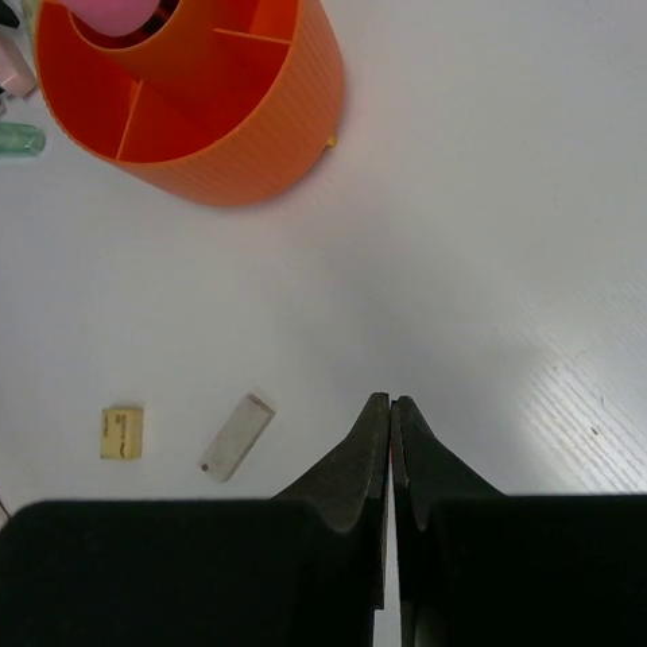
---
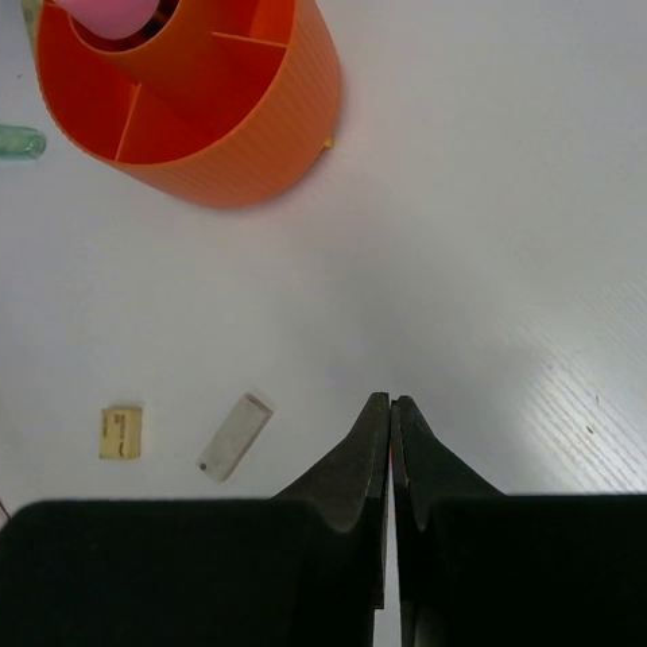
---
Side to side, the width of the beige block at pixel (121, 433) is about 1.0 in.
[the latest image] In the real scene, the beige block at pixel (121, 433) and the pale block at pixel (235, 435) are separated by 3.1 in, point to point.
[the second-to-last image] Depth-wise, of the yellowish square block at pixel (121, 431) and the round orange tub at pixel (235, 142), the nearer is the round orange tub.
